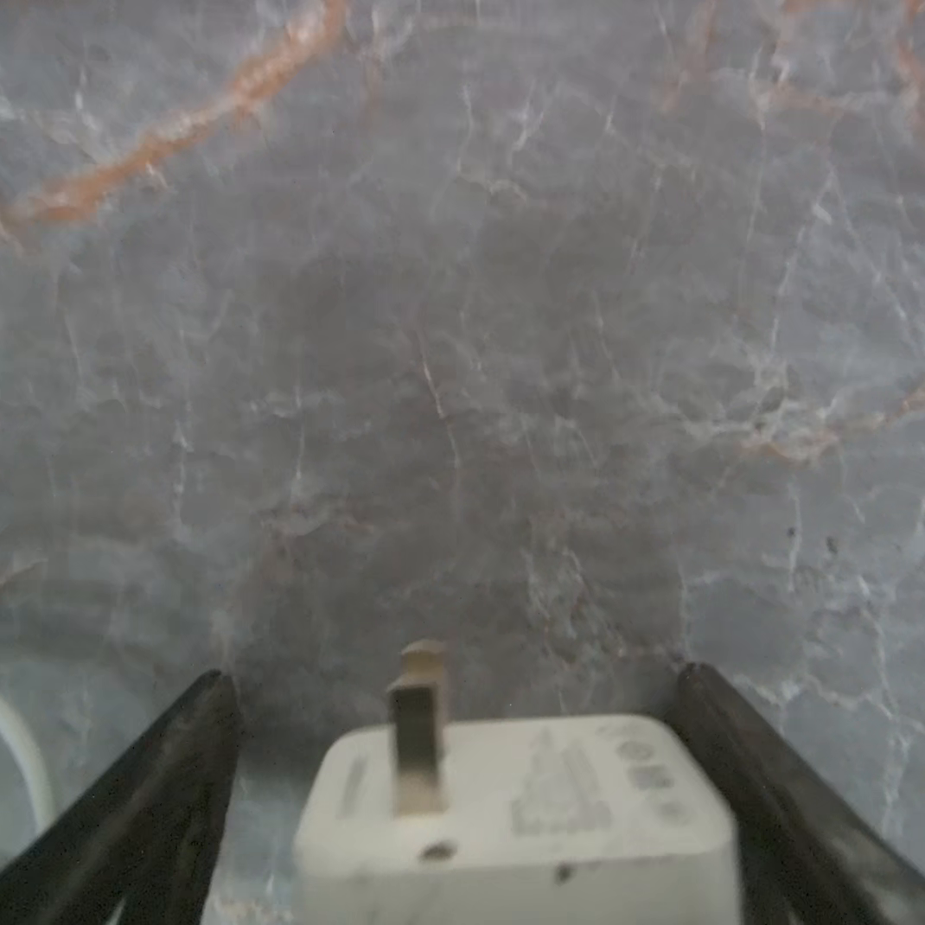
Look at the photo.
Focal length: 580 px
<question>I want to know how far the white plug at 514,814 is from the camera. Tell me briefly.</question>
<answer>0.071 metres.</answer>
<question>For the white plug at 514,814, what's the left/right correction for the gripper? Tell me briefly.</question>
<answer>Around 0.007 metres right.</answer>
